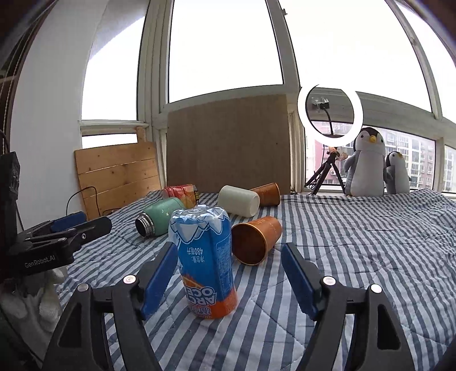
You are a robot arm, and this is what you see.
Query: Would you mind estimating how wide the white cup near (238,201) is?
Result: 0.07 metres
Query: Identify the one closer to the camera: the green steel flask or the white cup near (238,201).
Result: The green steel flask
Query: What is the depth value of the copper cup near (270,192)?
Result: 0.50 metres
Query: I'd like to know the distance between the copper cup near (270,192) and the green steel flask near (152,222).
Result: 0.33 metres
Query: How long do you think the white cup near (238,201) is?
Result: 0.11 metres
